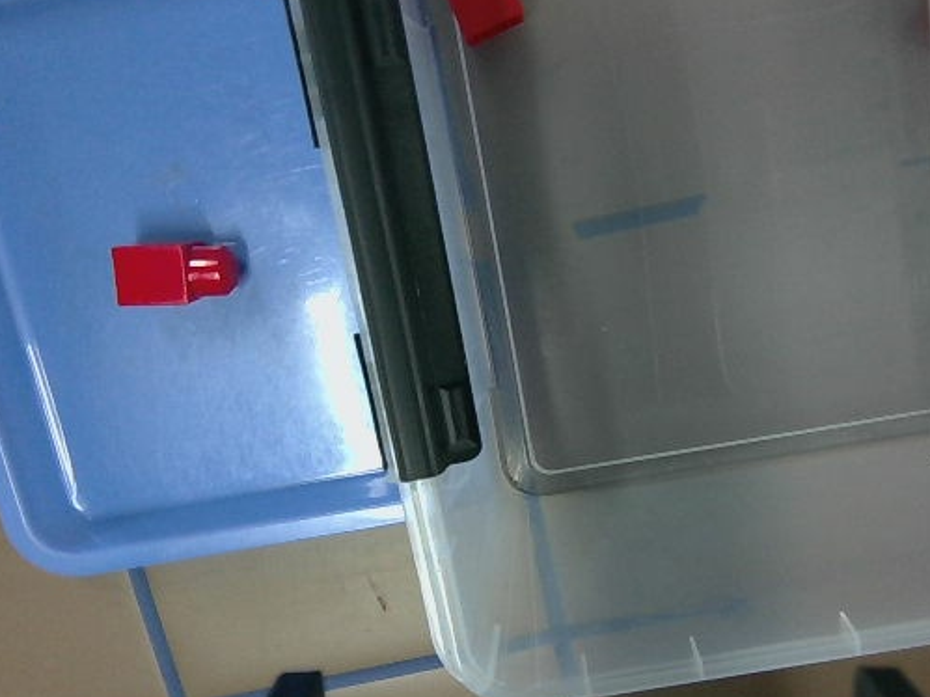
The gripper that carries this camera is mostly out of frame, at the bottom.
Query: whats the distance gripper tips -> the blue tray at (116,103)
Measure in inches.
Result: 16.7
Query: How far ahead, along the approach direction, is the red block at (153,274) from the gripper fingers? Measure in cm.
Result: 29.3
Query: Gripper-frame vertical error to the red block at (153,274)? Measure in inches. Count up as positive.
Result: 2.9
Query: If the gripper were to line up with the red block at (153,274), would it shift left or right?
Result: left
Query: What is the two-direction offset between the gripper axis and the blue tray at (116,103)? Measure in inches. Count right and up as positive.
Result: [-9.1, 6.5]
